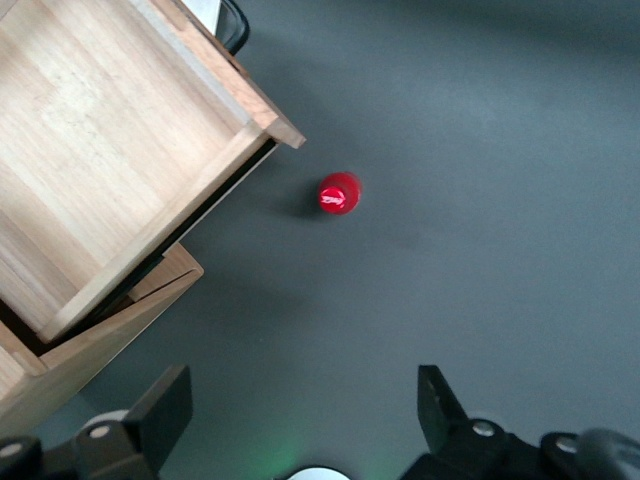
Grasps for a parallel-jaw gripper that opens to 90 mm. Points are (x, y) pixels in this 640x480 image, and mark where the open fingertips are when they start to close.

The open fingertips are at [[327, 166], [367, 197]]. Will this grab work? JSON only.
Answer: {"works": false, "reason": "slips"}

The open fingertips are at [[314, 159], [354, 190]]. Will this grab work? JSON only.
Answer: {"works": false, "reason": "slips"}

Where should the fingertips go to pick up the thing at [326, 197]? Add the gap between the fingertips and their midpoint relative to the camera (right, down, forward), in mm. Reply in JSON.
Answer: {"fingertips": [[316, 182], [358, 210]], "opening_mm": 55, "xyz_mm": [14, -48, 427]}

